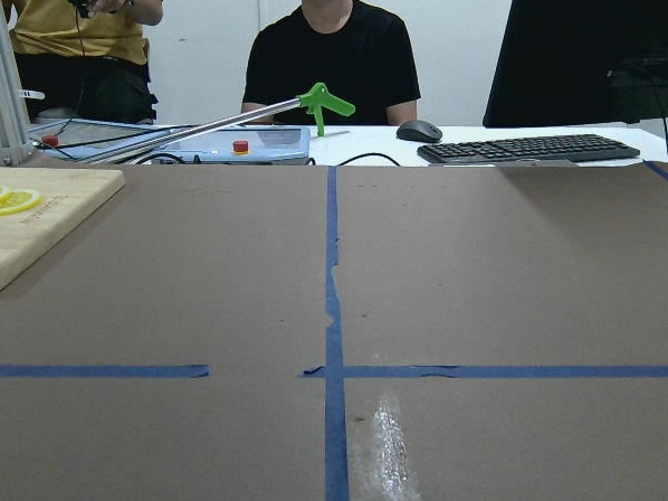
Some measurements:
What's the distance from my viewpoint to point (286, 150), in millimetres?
982 millimetres.

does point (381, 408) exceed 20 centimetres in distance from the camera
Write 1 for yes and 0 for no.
1

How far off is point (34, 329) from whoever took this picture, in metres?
0.328 metres.

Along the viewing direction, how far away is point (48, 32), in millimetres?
1525 millimetres.

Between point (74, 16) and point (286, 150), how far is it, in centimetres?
100.0 centimetres.

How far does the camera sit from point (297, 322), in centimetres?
33.9 centimetres.

